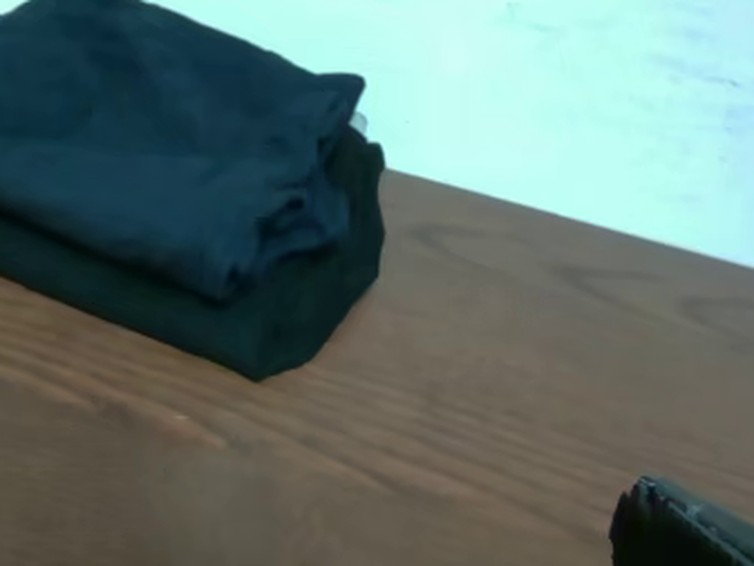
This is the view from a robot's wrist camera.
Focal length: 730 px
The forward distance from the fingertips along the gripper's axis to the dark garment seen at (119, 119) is 14.3 inches.
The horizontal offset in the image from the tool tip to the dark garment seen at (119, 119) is 3.7 inches left.
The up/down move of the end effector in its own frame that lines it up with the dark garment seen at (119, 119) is 1.7 inches down.
